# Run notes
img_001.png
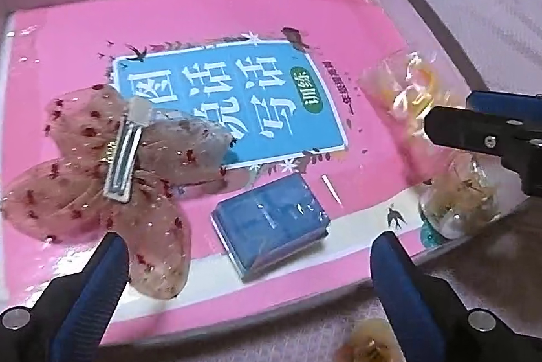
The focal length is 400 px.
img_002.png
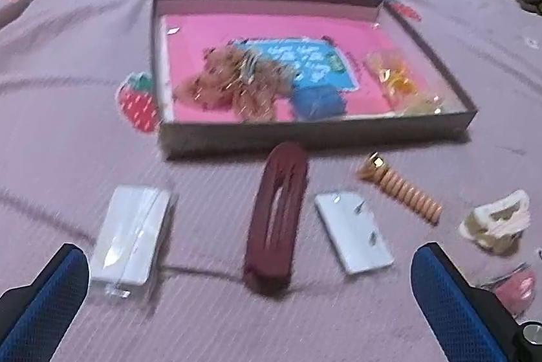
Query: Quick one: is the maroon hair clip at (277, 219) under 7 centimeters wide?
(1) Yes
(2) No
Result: 1
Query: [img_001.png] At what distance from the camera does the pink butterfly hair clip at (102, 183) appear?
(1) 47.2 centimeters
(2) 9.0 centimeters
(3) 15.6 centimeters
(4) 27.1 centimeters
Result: 3
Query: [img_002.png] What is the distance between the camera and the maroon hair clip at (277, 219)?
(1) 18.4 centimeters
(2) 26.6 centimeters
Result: 2
